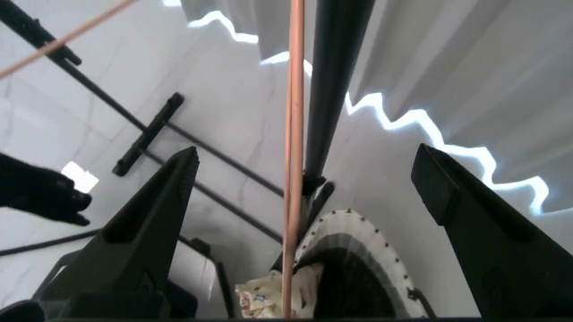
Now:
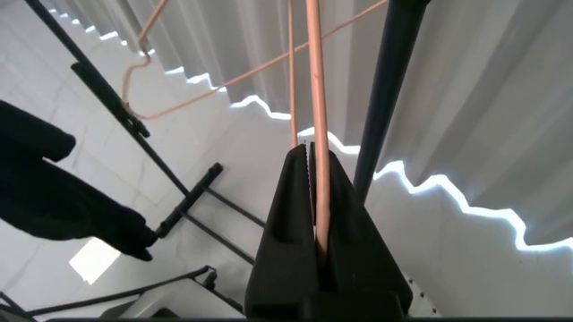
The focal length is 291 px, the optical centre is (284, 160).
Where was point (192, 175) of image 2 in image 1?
[149, 107]
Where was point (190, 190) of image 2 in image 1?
[147, 124]
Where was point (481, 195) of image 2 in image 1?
[457, 133]
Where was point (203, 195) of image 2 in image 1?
[163, 130]
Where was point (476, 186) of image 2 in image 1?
[454, 124]
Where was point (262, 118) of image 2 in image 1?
[226, 40]
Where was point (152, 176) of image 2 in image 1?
[104, 108]
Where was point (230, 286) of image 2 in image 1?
[196, 224]
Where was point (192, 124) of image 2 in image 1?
[146, 46]
